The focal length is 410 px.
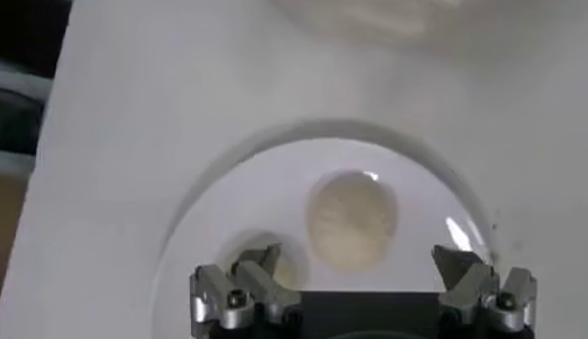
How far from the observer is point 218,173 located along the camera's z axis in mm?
393

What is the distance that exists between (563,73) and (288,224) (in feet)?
1.084

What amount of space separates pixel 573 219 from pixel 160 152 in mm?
417

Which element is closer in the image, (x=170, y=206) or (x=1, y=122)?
(x=170, y=206)

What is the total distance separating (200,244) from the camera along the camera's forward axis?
37.1 cm

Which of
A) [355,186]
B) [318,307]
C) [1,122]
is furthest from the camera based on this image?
[1,122]

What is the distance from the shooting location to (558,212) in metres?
0.390

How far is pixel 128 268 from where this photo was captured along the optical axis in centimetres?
38.5

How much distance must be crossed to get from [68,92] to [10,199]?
895mm

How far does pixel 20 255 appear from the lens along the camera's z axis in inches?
15.18

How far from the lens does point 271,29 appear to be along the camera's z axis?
1.329ft

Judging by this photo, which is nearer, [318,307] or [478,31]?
[318,307]

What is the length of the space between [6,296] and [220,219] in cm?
19.4

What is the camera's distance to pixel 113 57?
404mm

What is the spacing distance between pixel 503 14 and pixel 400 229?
0.836ft

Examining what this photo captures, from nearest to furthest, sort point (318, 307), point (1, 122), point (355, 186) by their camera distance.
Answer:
point (318, 307) < point (355, 186) < point (1, 122)

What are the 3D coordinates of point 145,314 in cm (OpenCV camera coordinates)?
(-13.1, 12.9, 38.2)

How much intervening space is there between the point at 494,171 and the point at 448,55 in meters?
0.129

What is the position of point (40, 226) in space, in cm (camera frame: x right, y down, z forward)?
(-22.5, 5.0, 38.8)

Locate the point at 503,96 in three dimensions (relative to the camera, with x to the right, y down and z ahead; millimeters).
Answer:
(217, -76, 399)

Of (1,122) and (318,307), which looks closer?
(318,307)

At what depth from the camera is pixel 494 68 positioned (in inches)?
15.81

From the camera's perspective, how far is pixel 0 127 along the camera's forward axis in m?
0.923
